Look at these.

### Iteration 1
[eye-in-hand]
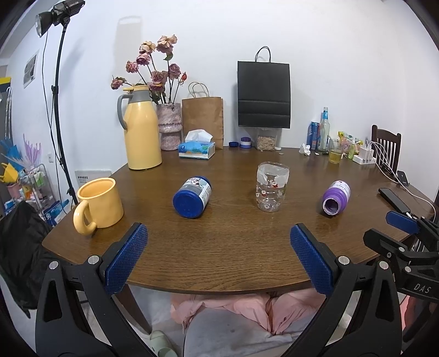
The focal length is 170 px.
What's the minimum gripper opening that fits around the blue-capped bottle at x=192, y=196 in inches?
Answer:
2.4
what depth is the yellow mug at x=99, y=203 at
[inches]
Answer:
10.3

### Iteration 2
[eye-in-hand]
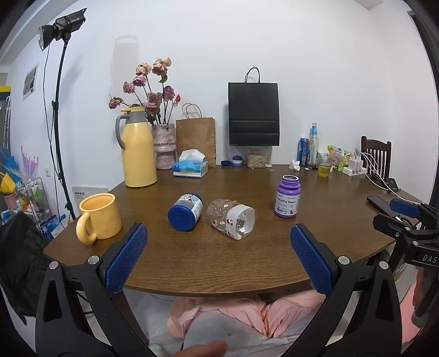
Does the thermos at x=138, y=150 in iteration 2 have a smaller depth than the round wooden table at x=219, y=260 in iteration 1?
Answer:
no
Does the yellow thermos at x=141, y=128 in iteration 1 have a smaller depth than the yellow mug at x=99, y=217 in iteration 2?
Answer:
no
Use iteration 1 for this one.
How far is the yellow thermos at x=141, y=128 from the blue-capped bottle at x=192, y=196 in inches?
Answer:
14.4
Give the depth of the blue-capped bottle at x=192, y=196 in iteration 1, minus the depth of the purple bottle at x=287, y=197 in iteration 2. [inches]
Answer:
-2.8
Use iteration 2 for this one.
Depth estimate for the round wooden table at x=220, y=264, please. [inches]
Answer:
10.2
